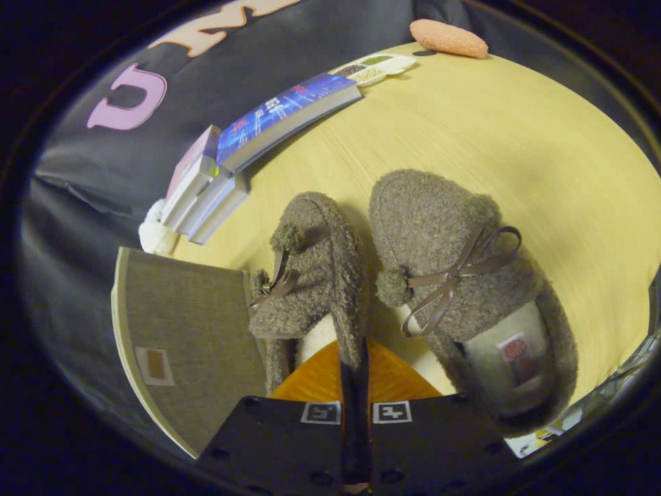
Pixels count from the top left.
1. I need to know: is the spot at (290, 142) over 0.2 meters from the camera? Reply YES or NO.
YES
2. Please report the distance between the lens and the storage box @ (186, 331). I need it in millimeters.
Maybe 173 millimeters.
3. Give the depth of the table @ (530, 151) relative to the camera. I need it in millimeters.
Looks like 138 millimeters.
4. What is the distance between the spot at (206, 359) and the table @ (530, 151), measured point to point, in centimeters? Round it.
Roughly 40 centimeters in a straight line.
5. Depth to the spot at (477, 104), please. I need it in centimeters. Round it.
18 centimeters.
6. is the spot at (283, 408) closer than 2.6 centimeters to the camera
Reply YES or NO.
NO
